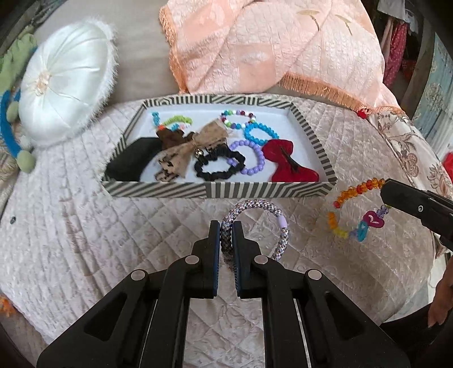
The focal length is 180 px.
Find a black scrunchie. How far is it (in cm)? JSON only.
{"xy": [220, 151], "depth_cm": 26.1}
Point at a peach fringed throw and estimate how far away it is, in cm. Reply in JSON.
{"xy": [211, 44], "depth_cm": 32.3}
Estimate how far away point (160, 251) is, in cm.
18.0
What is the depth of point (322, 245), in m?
0.189
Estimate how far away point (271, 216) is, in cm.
21.6
